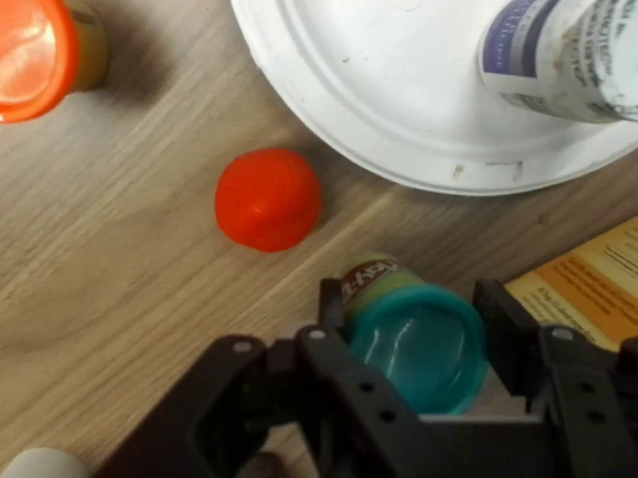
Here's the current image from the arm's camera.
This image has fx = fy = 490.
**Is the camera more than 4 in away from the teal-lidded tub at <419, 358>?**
Yes.

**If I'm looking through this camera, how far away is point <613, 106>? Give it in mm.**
135 mm.

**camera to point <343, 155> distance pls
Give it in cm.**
22 cm.

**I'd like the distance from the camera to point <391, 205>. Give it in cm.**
23 cm.

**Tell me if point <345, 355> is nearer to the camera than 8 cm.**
No.

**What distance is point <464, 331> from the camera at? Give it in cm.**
15 cm.

